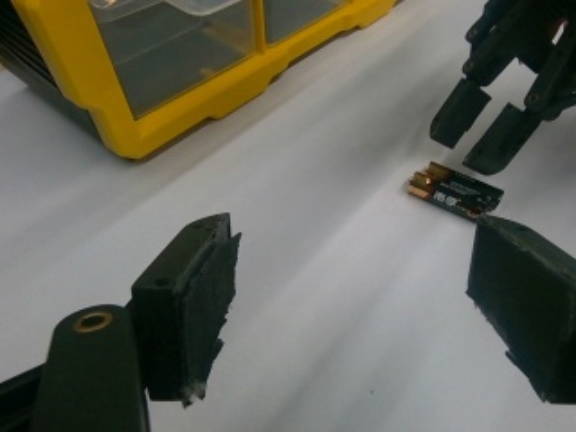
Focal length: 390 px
Please tell me the depth of the batteries seen at (456, 189) as seen from the camera.
0.237 m
Please tell me the depth of the spot at pixel (238, 315) as seen from the camera.
0.204 m
Please tell me the depth of the spot at pixel (351, 384) as seen from the camera.
0.181 m
Please tell me the depth of the spot at pixel (459, 47) as seen from the camera.
0.365 m
Please tell me the depth of the spot at pixel (355, 202) as seen from the camera.
0.249 m
Please tell me the depth of the spot at pixel (204, 215) as seen from the camera.
0.244 m
